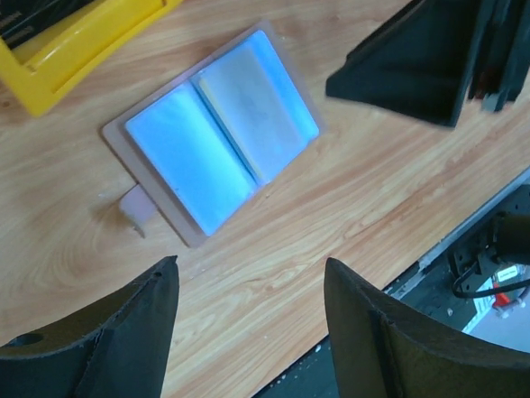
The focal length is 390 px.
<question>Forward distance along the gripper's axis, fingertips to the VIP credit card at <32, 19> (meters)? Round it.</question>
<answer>approximately 0.15 m</answer>
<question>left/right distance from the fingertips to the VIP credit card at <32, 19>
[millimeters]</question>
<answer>left: 126 mm</answer>
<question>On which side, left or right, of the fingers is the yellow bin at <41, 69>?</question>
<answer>left</answer>
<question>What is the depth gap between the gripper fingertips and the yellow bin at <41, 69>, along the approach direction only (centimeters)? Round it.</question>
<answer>approximately 10 cm</answer>
